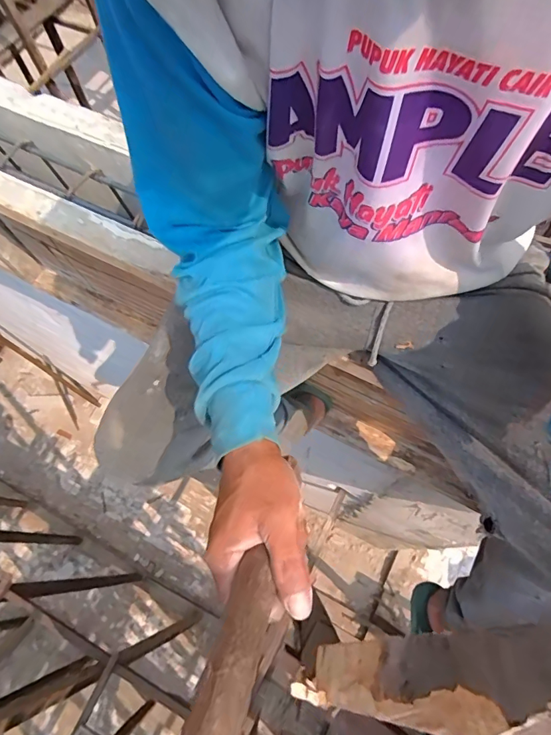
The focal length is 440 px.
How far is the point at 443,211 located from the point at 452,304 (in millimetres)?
144

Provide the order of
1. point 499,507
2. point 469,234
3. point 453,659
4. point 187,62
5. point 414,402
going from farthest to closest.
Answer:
point 414,402, point 499,507, point 469,234, point 453,659, point 187,62

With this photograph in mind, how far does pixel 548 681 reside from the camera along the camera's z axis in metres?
0.215

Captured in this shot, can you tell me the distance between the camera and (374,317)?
489 mm

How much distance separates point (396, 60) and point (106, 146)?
0.721 metres

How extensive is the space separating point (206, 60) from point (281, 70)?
1.68 inches

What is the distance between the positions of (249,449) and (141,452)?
245 mm

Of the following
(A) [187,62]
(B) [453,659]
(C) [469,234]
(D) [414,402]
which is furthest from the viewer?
(D) [414,402]

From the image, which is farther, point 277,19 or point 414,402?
point 414,402

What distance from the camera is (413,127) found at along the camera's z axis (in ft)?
0.871

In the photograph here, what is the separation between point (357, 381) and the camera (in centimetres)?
75.7

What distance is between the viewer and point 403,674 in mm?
342

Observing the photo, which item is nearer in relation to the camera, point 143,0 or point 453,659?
point 143,0

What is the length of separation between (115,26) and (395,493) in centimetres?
141.4

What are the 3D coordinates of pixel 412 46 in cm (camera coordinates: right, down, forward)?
(6.8, -15.9, 21.8)

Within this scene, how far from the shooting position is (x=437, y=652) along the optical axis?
1.002ft

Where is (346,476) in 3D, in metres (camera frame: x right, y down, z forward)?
(0.252, 0.389, 1.572)

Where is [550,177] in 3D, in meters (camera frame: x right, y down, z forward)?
(0.184, -0.127, 0.295)

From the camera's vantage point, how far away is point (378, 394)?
747 millimetres

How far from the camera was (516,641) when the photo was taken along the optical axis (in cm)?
23.8

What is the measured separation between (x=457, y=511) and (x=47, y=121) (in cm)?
142.7

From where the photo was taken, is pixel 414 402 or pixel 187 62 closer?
pixel 187 62

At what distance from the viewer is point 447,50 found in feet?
0.711
